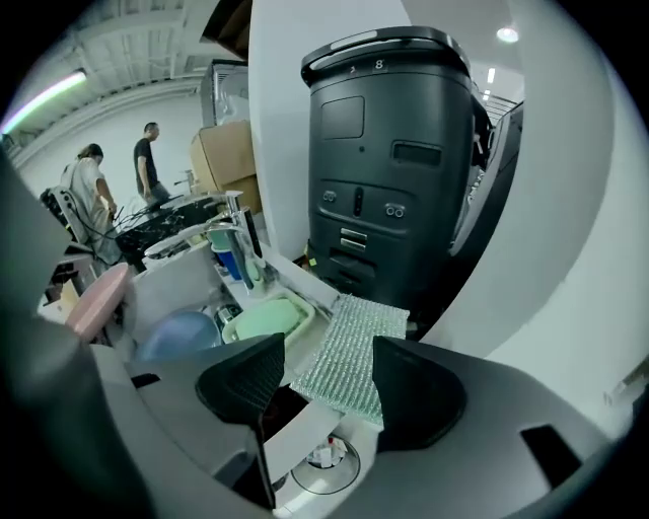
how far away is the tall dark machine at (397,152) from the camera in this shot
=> 31.8 cm
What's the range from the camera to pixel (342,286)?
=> 69.6 cm
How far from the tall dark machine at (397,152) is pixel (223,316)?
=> 56.3 cm
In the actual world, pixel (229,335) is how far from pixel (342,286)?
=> 55.9 cm
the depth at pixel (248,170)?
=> 60.8 cm
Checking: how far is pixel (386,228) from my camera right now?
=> 43.5 cm
